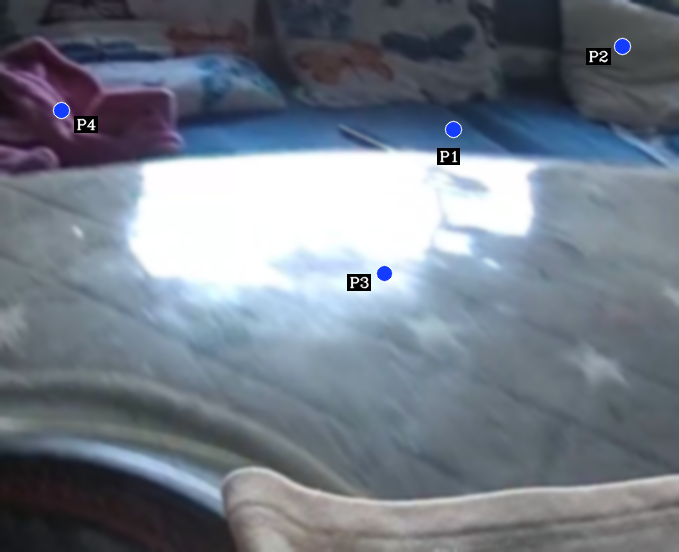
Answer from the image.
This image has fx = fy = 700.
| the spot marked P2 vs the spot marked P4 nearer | the spot marked P4 |
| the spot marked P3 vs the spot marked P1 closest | the spot marked P3 |
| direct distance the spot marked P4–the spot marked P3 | 99.1 cm |
